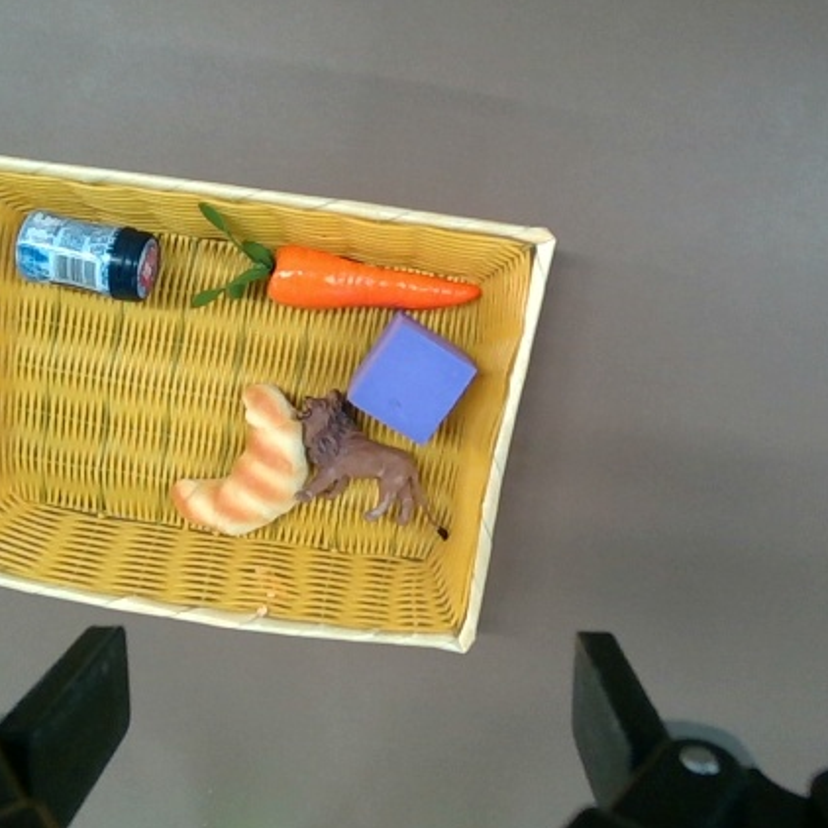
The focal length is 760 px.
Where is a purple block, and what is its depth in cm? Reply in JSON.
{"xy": [411, 379], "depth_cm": 49.2}
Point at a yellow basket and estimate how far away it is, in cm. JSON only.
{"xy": [71, 399], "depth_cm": 55.6}
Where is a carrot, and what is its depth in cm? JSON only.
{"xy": [310, 279], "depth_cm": 50.7}
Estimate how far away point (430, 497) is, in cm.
56.3
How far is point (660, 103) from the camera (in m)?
0.523
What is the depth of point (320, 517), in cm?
56.9
